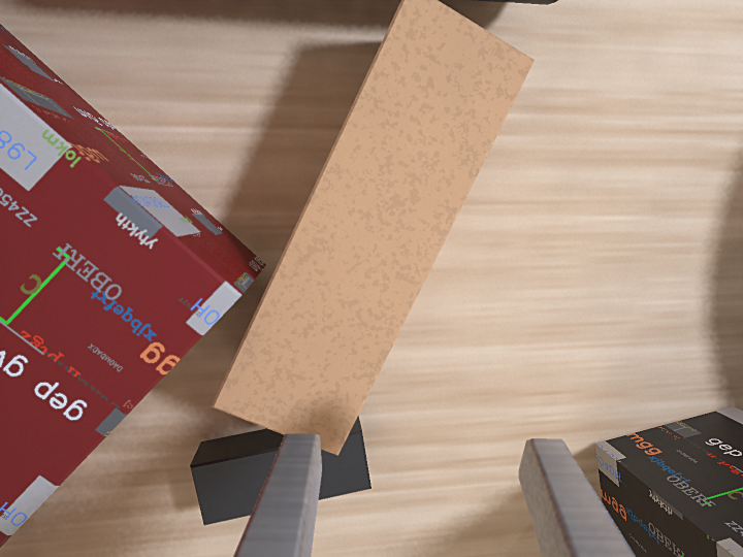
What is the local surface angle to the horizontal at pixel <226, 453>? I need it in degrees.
89 deg

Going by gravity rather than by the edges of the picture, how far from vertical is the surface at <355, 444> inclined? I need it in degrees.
90 deg

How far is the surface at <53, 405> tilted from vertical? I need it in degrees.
90 deg

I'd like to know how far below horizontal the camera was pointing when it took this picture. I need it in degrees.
79 deg

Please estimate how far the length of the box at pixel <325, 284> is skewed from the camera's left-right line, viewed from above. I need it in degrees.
64 deg

